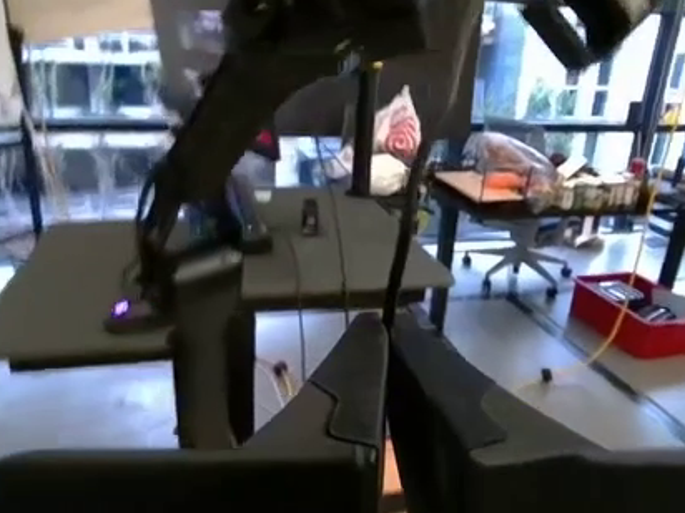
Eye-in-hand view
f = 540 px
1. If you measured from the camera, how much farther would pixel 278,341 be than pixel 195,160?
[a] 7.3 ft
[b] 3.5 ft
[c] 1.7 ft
[a] 7.3 ft
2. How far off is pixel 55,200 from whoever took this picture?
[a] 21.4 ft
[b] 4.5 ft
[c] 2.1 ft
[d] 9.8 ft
[d] 9.8 ft
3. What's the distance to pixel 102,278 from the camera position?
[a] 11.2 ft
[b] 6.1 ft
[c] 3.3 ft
[c] 3.3 ft
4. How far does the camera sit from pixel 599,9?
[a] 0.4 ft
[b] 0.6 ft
[b] 0.6 ft
